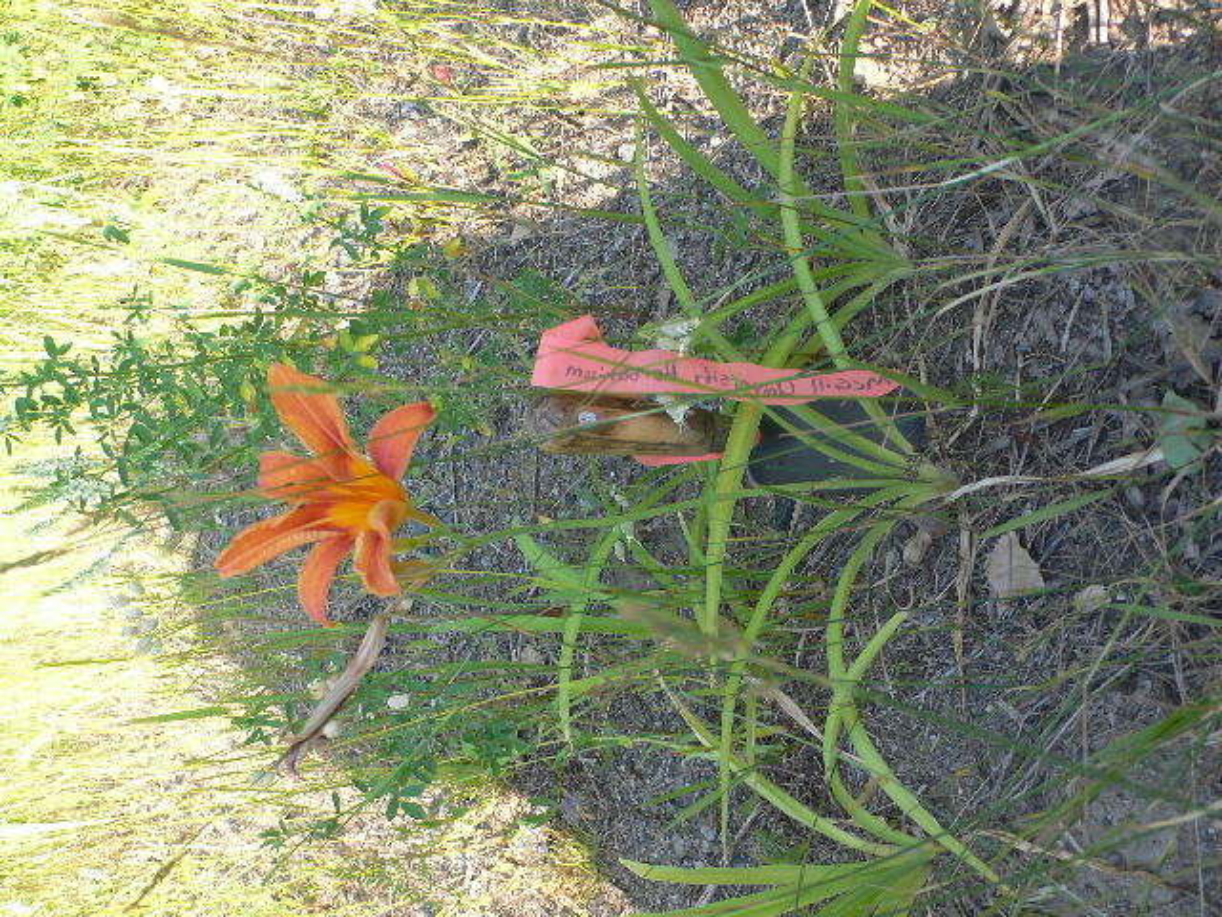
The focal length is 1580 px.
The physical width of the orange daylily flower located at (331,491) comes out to 10cm.
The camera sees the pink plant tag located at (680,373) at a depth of 72cm.
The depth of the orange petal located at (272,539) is 74cm.
